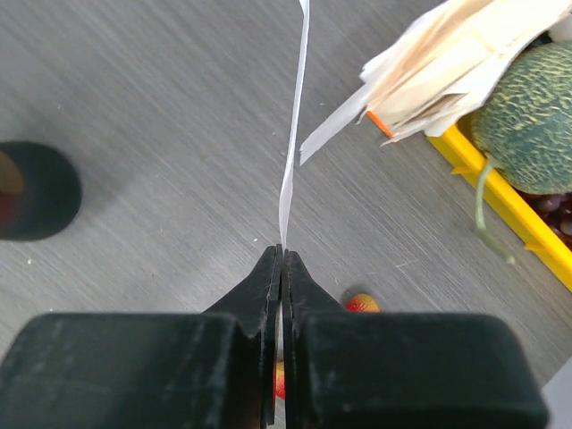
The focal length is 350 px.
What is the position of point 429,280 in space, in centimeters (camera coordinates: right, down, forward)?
(15.7, 7.3, 38.5)

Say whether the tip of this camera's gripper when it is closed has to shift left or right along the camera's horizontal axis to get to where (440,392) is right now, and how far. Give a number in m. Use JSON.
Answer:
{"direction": "right", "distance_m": 0.016}

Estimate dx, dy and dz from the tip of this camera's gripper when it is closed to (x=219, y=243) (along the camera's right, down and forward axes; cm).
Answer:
(-6.5, 1.1, 19.9)

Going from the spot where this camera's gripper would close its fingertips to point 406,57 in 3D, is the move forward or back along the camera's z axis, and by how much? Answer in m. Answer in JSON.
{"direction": "forward", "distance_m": 0.121}

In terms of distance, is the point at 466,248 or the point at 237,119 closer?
the point at 237,119

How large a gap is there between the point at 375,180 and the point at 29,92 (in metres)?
0.340

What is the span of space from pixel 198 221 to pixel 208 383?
12.68 inches

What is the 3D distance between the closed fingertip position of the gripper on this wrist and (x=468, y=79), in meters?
0.211

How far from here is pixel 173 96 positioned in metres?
0.332

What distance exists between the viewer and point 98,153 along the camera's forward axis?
1.068 feet

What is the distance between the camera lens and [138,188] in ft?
1.093

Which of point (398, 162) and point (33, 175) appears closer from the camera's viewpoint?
point (33, 175)

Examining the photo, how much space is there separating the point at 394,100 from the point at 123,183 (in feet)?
0.872

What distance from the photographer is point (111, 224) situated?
1.087ft

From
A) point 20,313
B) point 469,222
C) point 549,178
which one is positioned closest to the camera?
point 549,178

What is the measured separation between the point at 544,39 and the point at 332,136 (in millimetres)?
189

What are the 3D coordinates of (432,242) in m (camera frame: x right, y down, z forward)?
(0.158, 0.031, 0.382)

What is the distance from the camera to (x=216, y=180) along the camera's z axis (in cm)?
34.3

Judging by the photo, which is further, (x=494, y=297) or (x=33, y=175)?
(x=494, y=297)

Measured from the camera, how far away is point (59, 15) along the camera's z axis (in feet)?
1.026

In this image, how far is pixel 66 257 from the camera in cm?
32.7

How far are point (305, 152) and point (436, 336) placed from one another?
0.320m

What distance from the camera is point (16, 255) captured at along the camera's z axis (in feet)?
1.052

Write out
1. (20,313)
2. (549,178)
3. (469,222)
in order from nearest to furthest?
(549,178) < (20,313) < (469,222)

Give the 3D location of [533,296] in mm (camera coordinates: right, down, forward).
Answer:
(288, 96, 406)

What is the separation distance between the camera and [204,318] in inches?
1.33

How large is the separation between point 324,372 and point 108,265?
35.1 cm
